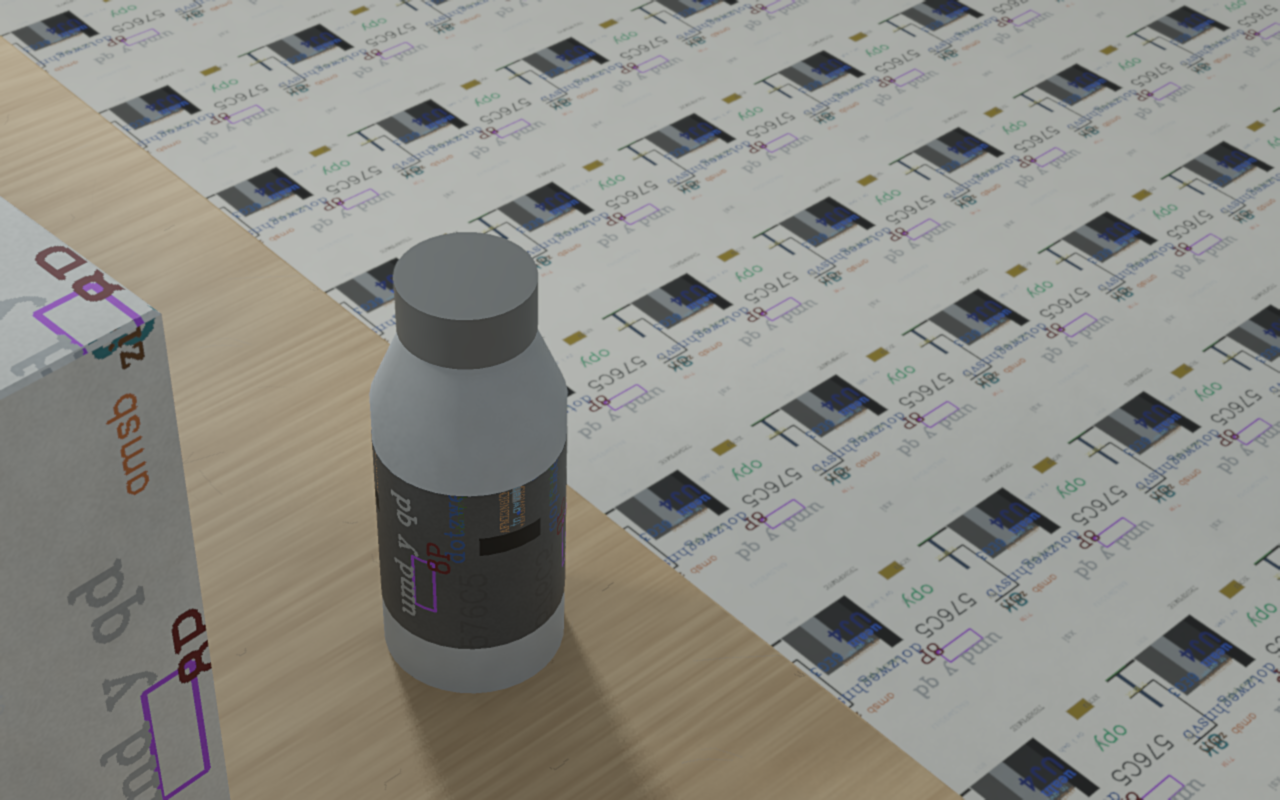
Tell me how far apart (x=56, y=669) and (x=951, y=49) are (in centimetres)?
164.7

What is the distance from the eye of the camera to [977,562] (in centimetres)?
140.3

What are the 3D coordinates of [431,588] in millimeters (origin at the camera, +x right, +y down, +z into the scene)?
(-46, 42, 477)

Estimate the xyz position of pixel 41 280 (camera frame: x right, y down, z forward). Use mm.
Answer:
(-83, -17, 299)

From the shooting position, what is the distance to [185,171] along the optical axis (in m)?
1.706

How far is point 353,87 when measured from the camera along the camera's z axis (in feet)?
5.925

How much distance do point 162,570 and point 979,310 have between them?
132.7 centimetres

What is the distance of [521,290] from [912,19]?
1.535 meters

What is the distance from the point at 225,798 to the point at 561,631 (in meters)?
0.156

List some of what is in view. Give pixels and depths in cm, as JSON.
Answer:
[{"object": "bottle", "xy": [470, 468], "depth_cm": 45.2}]

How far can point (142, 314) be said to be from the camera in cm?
29.4

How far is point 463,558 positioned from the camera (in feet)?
1.540

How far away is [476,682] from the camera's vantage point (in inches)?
19.51

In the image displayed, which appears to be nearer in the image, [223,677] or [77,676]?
[77,676]

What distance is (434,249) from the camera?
452 millimetres

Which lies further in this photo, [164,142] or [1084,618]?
[164,142]

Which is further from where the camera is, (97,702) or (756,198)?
(756,198)

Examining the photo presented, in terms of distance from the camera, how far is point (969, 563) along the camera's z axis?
1.402 metres
